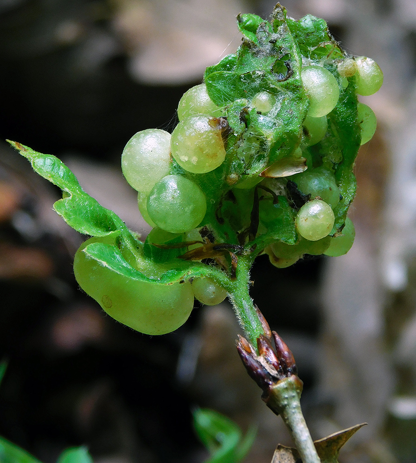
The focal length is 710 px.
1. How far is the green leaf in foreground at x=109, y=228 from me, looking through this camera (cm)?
Roughly 6.9 cm
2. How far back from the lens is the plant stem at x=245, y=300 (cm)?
Roughly 6.5 cm
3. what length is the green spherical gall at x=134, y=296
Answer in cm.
Roughly 1.1 cm
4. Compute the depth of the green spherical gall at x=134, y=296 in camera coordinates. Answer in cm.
Roughly 6.4 cm
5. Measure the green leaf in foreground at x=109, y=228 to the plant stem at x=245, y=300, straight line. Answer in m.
Roughly 0.015 m
